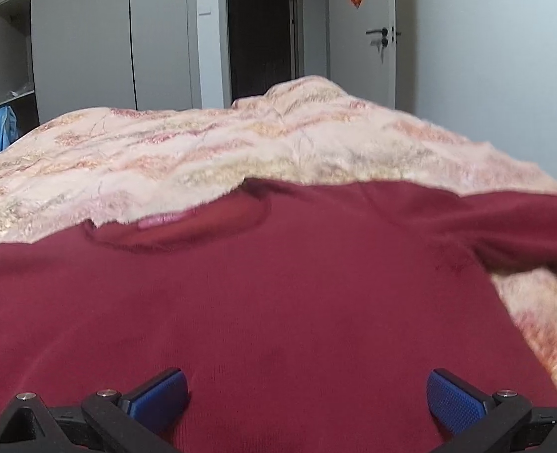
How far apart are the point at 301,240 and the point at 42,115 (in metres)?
2.96

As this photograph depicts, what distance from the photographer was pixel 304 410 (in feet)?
0.45

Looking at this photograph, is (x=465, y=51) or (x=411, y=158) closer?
(x=411, y=158)

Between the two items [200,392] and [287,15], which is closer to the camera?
[200,392]

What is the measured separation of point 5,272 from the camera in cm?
25.6

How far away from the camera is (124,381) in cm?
16.2

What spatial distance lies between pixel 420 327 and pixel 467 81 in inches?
81.72

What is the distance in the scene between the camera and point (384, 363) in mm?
161

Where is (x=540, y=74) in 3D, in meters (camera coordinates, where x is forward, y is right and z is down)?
(1.269, 1.142, -0.743)

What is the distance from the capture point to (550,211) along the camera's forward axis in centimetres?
29.6

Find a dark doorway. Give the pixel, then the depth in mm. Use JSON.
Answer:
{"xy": [263, 30], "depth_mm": 3895}

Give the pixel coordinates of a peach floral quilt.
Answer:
(203, 157)

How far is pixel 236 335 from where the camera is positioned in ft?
0.61

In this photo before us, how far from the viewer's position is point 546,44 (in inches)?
46.21

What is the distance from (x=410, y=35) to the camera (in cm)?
221.5

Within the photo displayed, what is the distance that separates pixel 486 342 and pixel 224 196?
0.28m

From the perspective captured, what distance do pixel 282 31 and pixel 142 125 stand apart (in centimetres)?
337.8

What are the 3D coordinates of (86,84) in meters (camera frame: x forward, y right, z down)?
(2.389, -1.440, -1.107)
